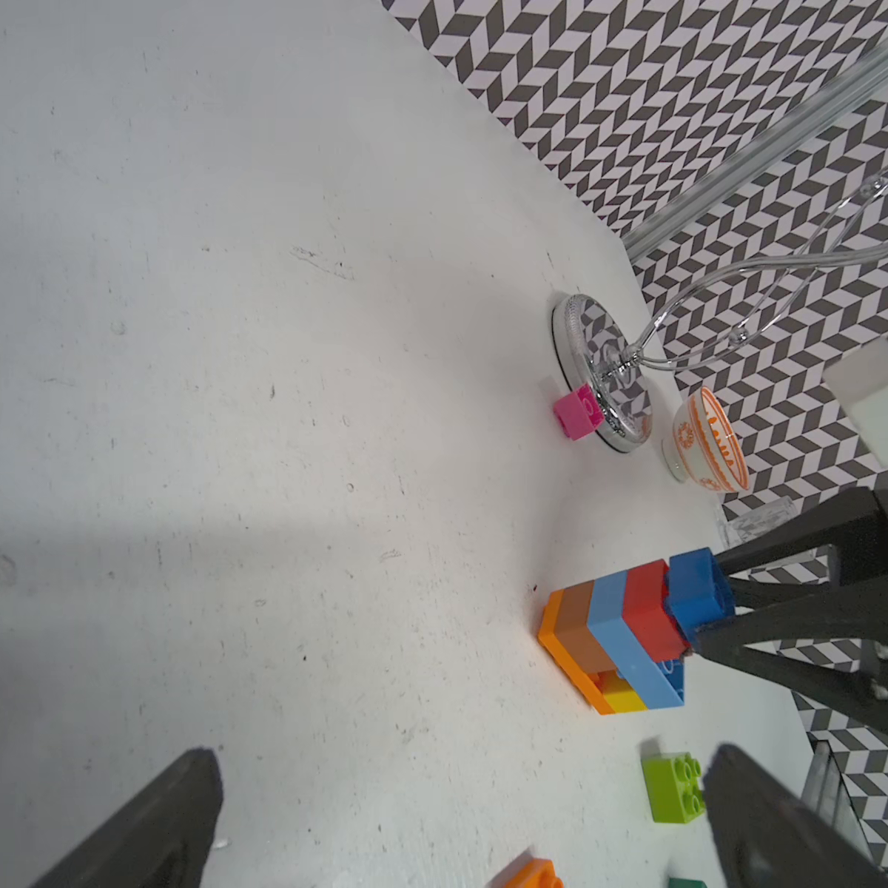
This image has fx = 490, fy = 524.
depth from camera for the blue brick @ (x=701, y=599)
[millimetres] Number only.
220
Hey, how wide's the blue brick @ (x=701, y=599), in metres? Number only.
0.030
